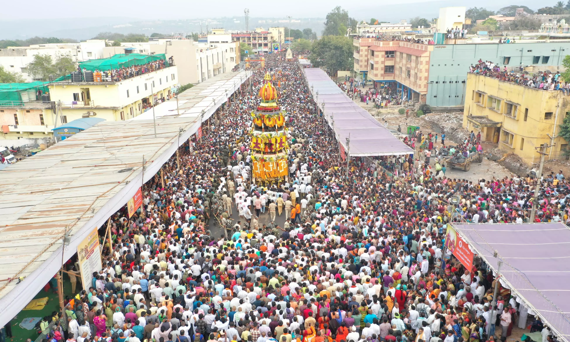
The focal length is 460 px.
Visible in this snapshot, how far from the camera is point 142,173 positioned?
13898mm

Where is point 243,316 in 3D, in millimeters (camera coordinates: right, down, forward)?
(-848, 3004, 9406)

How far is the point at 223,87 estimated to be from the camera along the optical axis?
3919 centimetres

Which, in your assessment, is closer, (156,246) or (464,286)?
(464,286)

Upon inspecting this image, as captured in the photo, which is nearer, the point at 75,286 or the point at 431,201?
the point at 75,286

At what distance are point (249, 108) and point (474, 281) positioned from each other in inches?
1146

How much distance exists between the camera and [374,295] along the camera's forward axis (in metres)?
9.88

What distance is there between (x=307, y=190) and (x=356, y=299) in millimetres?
8214

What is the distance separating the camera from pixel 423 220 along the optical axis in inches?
551

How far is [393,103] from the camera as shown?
45406mm

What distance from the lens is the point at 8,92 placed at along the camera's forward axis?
109 ft

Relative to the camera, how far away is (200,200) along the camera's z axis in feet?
54.4

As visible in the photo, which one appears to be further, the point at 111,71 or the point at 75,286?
the point at 111,71

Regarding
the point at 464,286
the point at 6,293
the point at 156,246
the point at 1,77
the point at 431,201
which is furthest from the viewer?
the point at 1,77

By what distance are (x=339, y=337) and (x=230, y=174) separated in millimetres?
12326

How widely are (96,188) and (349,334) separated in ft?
25.9

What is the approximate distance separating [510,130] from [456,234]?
17169 mm

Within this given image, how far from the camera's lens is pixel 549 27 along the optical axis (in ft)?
192

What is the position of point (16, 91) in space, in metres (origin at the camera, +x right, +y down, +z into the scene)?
(-19.67, -5.86, 33.41)

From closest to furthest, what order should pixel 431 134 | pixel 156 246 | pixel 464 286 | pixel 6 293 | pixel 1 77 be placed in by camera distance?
1. pixel 6 293
2. pixel 464 286
3. pixel 156 246
4. pixel 431 134
5. pixel 1 77

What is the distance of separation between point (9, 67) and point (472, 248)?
5979 centimetres

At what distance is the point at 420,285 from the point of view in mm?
10766

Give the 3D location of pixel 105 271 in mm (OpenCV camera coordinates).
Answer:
(-4413, 2467, 11203)
